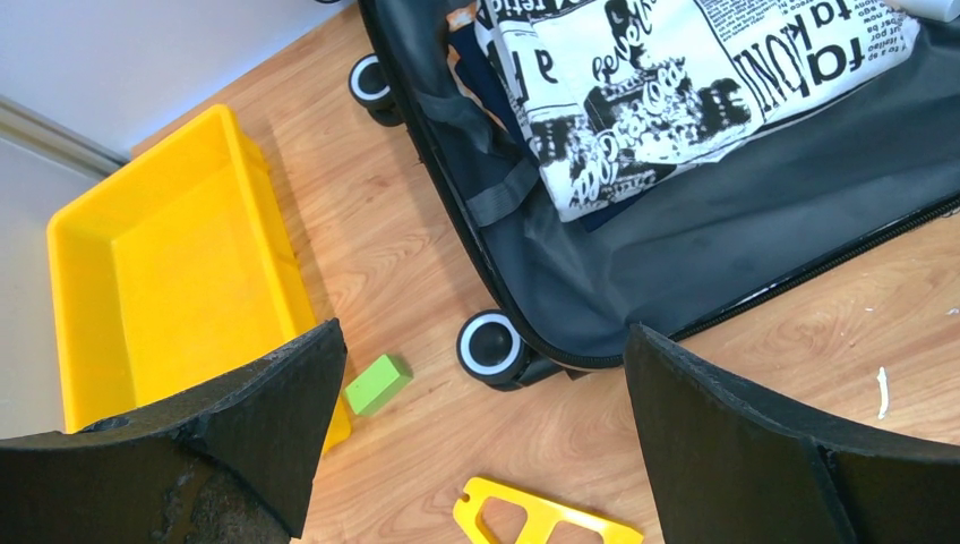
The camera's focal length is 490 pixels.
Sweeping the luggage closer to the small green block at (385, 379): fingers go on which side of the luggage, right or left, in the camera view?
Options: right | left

right

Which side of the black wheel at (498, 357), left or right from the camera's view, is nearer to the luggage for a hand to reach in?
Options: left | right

right

